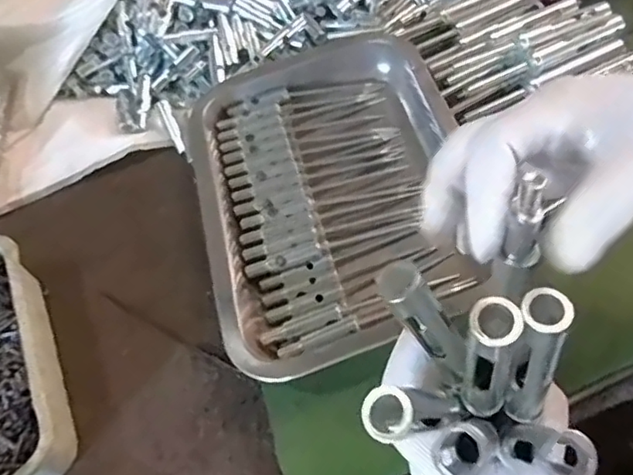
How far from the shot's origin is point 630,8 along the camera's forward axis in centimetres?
47.2

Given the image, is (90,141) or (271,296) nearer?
(271,296)

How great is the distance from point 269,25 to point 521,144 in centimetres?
35.7

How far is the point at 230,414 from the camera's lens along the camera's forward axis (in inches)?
15.34

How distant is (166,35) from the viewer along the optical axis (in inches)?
20.52

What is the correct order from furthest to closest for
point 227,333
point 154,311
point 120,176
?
point 120,176, point 154,311, point 227,333

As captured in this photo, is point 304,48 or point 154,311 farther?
point 304,48

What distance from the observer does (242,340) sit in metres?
0.37

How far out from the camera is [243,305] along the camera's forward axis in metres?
0.41

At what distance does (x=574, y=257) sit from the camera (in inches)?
7.95

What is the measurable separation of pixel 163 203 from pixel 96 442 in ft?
0.58

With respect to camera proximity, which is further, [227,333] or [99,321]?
[99,321]

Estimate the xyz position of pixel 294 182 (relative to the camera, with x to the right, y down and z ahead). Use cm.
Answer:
(-1.4, -4.2, 43.5)

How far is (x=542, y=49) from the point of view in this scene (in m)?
0.41

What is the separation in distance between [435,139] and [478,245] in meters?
0.22

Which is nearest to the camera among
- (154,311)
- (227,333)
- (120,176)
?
(227,333)

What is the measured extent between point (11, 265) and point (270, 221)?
0.17m

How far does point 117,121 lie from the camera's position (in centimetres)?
52.2

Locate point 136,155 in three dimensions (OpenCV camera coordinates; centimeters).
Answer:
(-14.4, -7.0, 51.1)

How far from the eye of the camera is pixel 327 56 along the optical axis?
496mm

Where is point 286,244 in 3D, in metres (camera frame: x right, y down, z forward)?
(-0.018, 0.003, 0.414)

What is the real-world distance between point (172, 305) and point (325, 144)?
6.37 inches
